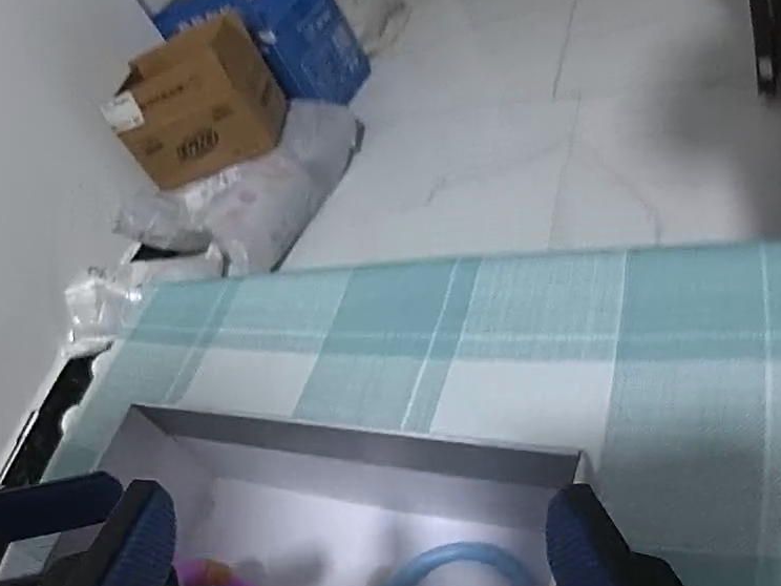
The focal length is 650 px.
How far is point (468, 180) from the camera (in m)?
1.043
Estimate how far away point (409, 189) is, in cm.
109.2
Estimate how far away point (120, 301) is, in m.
1.057
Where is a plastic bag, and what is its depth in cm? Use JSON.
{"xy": [255, 207], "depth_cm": 106.2}
